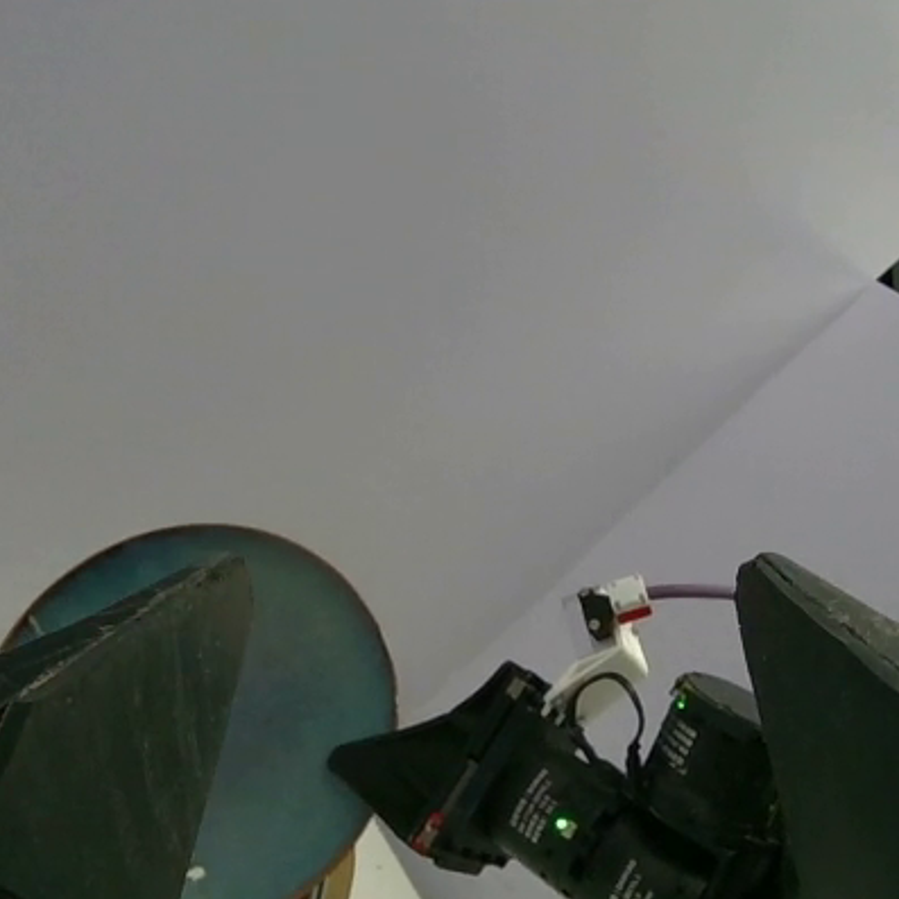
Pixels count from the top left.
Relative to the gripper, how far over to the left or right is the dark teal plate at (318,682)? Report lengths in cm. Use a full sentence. The horizontal offset in the image from the tool tip to the dark teal plate at (318,682) is 11.2 cm left.
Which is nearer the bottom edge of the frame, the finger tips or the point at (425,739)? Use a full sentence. The point at (425,739) is closer to the bottom edge than the finger tips.
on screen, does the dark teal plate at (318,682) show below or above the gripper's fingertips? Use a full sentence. The dark teal plate at (318,682) appears below the gripper's fingertips in the camera image.
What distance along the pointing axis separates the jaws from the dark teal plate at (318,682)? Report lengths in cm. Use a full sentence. The approach depth from the fingertips to the dark teal plate at (318,682) is about 14.0 cm.
